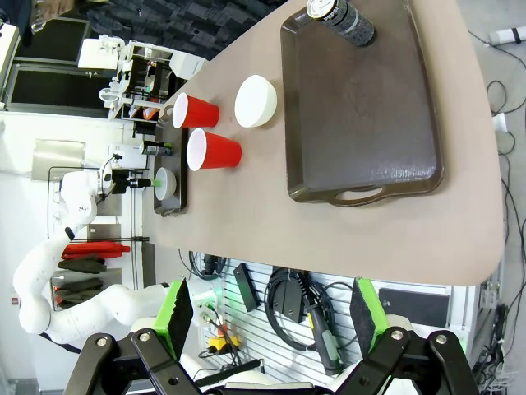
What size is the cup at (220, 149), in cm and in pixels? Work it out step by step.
True size ≈ 13.3 cm
Endpoints: (186, 149), (241, 149)
Apparent size = 241 - 186 = 55 px
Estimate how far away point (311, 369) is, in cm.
70.8
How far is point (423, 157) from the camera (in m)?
0.367
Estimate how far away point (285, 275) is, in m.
0.767
